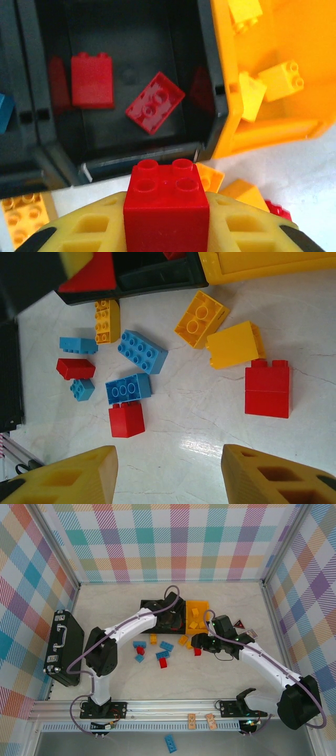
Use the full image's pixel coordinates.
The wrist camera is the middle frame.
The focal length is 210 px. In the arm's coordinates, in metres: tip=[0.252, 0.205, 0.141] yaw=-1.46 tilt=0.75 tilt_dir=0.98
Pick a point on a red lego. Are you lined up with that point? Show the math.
Red lego: pixel (266, 389)
Spot straight below the gripper: (247, 413)
Gap right in the image: about 0.024 m
Gap up in the image: about 0.026 m
Image right, in the arm's axes = (cos(yaw), sin(yaw)) = (cos(-1.46), sin(-1.46)) = (0.111, -0.994)
Image up, in the arm's axes = (-sin(yaw), cos(yaw)) = (0.994, 0.111)
Move = gap right * image right + gap up * image up = 0.024 * (0.111, -0.994) + 0.026 * (0.994, 0.111) = (0.029, -0.021) m
New position = tip + move = (0.252, 0.205) + (0.029, -0.021) = (0.281, 0.184) m
Length of the move = sqrt(0.029^2 + (-0.021)^2) = 0.036 m
Lined up (within 0.02 m)? 0.036 >= 0.02, so no
